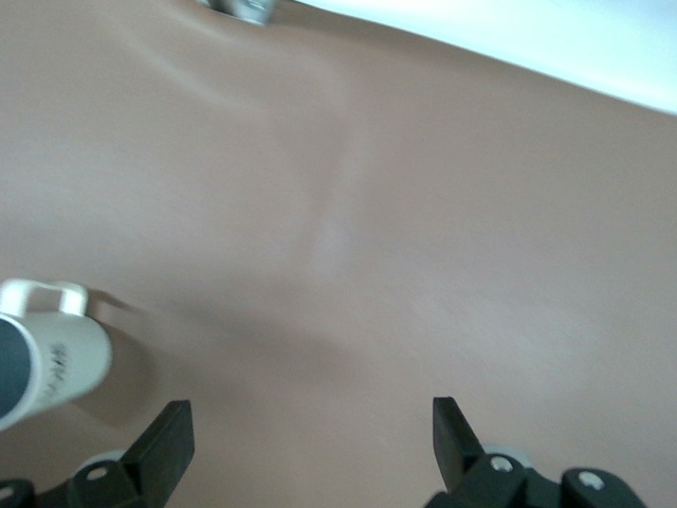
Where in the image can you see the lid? I can't tell, because I don't see any lid.
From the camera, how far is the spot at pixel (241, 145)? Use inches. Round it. Looks like 16 in.
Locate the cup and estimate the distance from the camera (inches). (53, 355), 12 in
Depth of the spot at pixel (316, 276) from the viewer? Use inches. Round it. Maybe 15 in.
